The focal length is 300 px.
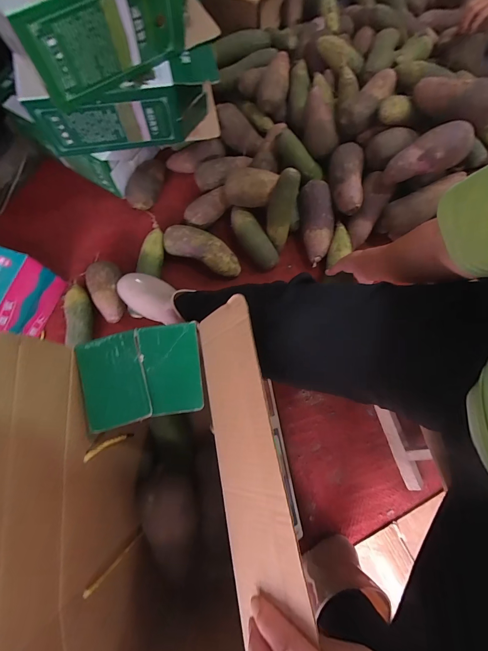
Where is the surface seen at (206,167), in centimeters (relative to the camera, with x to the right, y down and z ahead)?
(-9.1, -38.8, 72.5)

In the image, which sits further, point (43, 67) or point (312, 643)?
point (43, 67)

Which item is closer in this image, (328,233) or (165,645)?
(165,645)

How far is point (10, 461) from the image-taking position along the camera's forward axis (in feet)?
0.76

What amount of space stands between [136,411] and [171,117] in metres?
0.61

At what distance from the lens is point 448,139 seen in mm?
590

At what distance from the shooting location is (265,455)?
21.8 cm

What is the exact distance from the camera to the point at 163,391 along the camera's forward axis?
30.8 cm

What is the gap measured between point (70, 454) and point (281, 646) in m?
0.24

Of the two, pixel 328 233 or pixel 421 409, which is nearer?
pixel 421 409

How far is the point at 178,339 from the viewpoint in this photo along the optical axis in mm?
315

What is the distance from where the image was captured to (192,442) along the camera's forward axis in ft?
1.62

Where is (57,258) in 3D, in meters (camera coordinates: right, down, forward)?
(-0.471, -0.170, 0.748)

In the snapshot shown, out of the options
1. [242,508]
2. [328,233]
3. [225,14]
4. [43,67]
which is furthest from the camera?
[225,14]

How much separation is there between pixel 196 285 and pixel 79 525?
51.9cm

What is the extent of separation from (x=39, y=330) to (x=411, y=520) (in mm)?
894

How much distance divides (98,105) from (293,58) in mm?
539

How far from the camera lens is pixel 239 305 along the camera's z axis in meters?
0.24

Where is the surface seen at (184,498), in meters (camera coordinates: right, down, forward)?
(-0.084, 0.244, 0.418)

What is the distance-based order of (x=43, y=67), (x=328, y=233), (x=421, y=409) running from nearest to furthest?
(x=421, y=409), (x=43, y=67), (x=328, y=233)

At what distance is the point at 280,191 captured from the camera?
62.9 cm

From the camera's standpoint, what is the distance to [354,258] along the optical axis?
1.926 feet

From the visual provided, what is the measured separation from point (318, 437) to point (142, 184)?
0.73m
